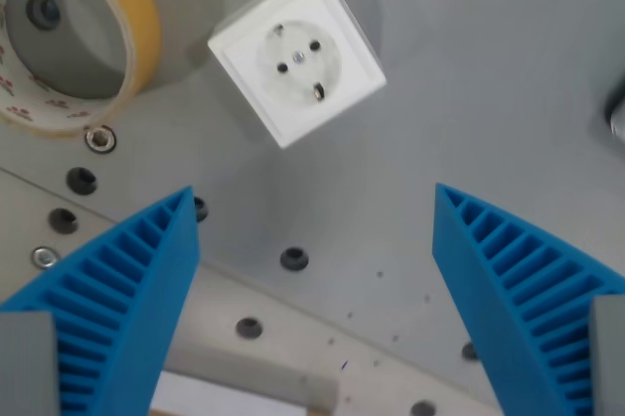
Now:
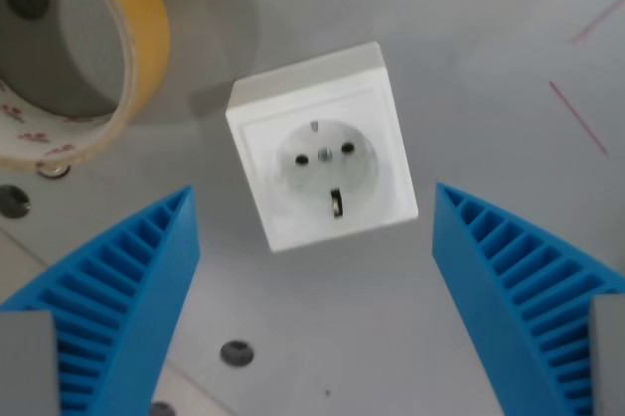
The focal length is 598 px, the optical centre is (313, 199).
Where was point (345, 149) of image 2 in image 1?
[313, 47]
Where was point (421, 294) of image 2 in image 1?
[428, 161]
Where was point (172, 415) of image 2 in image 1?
[259, 329]
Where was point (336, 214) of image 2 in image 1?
[319, 99]
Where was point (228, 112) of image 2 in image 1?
[209, 43]
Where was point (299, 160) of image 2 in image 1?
[280, 69]
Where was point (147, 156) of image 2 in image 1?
[170, 112]
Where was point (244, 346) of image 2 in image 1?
[300, 253]
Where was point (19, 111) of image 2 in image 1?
[64, 102]
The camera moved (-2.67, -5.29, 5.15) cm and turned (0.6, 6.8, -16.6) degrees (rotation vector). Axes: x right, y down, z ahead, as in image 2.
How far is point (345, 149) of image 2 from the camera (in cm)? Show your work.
Match in image 1: (313, 47)
Lens distortion: small
Corrected for the turn = (313, 47) rotated by (-0.6, -6.8, 16.6) degrees = (286, 49)
Shift in y = 49 - 149 = -100 px
Pixels from centre = 49 - 199 = -150 px
Depth = (focal length * move down - pixels from centre * move ahead) / shift = (598 * (-5.29) - (-150) * 5.15) / (-100) = (-3163.42 - (-772.5)) / (-100) = -2390.92 / (-100) = 23.9 cm
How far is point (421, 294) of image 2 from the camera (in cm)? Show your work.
Match in image 1: (428, 161)
Lens distortion: small
Corrected for the turn = (428, 161) rotated by (-0.6, -6.8, 16.6) degrees = (362, 192)
Shift in y = 192 - 294 = -102 px
Pixels from centre = 192 - 199 = -7 px
Depth = (focal length * move down - pixels from centre * move ahead) / shift = (598 * (-5.29) - (-7) * 5.15) / (-102) = (-3163.42 - (-36.05)) / (-102) = -3127.37 / (-102) = 30.7 cm
